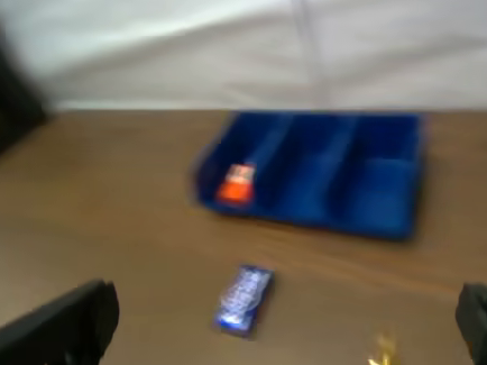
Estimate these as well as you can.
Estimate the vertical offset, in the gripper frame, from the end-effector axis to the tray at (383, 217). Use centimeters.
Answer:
down: 20.0
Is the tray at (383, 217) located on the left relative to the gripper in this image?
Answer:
no
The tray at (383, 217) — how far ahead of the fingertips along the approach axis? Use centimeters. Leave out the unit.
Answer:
31.1
